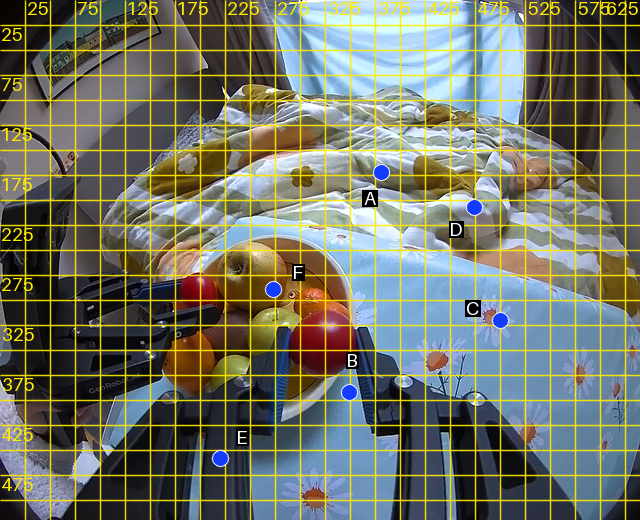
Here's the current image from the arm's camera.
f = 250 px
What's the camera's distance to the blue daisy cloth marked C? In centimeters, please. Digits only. 19.7
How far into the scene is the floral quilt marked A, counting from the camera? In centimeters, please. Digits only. 58.4
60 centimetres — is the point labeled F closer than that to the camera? yes
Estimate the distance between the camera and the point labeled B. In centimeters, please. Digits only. 20.1
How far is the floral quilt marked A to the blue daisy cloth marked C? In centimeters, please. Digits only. 49.5
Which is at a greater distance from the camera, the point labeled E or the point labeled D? point labeled D
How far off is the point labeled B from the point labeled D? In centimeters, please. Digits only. 40.9
